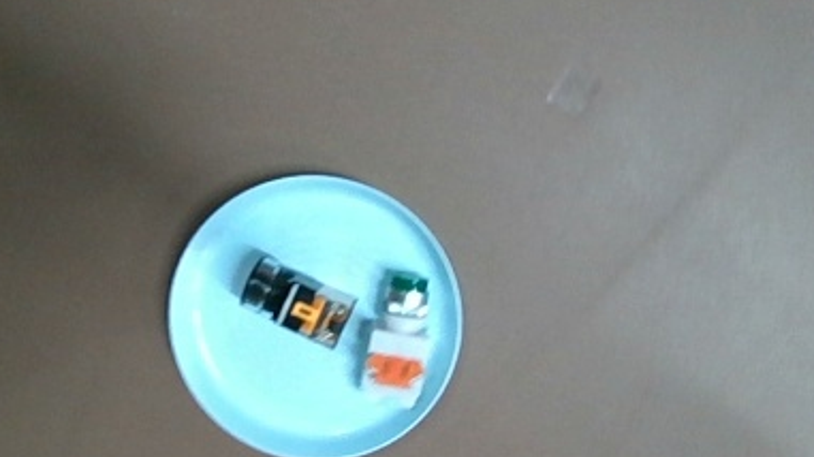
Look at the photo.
will need to grip the plate, how wide is it
(Unit: cm) Tell me briefly. 18.4cm wide.
depth of the switch
(Unit: cm) Tell me briefly. Looks like 50.0cm.
Work out how far the plate at pixel (276, 404) is from the switch at pixel (298, 304). (Unit: cm) Tell me briefly. About 8.3cm apart.
How far back from the lens is the plate, in cm? Tell me briefly. 54.3cm, roughly.
